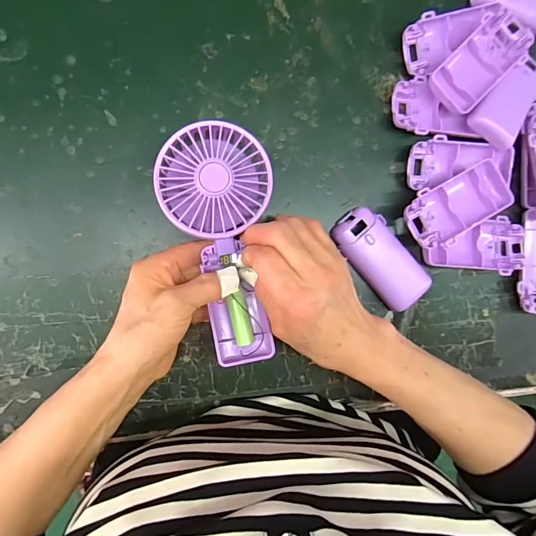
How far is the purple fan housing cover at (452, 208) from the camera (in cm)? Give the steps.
Endpoints: (409, 229), (505, 179)
Actual size ≈ 9.2 cm
Apparent size = √((505 - 409)² + (229 - 179)²) = 108 px
Focal length ≈ 390 px
Depth = focal length × actual size / apparent size = 390 × 9.2 / 108 = 33.2 cm
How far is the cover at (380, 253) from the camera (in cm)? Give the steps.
Endpoints: (344, 214), (415, 303)
Actual size ≈ 9.9 cm
Apparent size = √((415 - 344)² + (303 - 214)²) = 114 px
Depth = focal length × actual size / apparent size = 390 × 9.9 / 114 = 33.9 cm
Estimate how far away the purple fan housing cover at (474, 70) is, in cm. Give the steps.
Endpoints: (444, 105), (523, 27)
Actual size ≈ 9.6 cm
Apparent size = √((523 - 444)² + (105 - 27)²) = 111 px
Depth = focal length × actual size / apparent size = 390 × 9.6 / 111 = 33.7 cm
